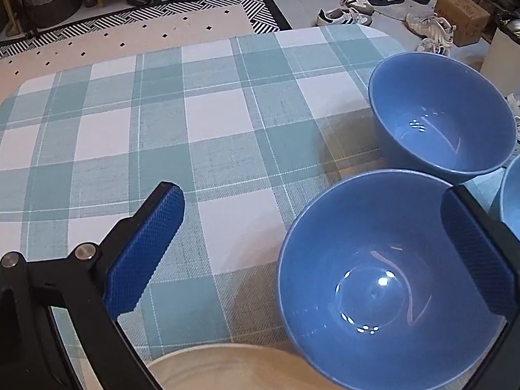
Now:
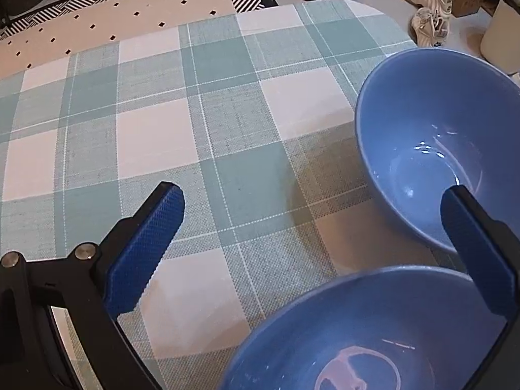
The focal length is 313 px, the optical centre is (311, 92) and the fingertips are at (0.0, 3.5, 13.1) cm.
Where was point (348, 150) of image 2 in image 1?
[364, 126]
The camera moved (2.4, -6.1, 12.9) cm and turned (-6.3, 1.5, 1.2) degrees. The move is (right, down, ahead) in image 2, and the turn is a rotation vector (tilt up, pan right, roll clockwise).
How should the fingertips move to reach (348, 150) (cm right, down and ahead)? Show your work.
In image 1: (364, 126)
Lens distortion: small
Corrected for the turn = (364, 126) rotated by (6.3, -1.5, -1.2) degrees = (356, 90)
Shift in y = 90 - 150 = -60 px
Pixels from centre = 90 - 92 = -2 px
Depth = (focal length * move down - pixels from centre * move ahead) / shift = (313 * (-6.1) - (-2) * 12.9) / (-60) = (-1909.3 - (-25.8)) / (-60) = -1883.5 / (-60) = 31.4 cm
Right of the camera = (x - centre x) * depth / focal length = (348 - 311) * 31.4 / 313 = 3.7 cm
Down from the camera = (y - centre y) * depth / focal length = (150 - 92) * 31.4 / 313 = 5.8 cm
Offset = (right, down, depth) - fingertips = (3.7, 5.8, 31.4) - (0.0, 3.5, 13.1) = (3.7, 2.3, 18.3) cm
Between the fingers? no
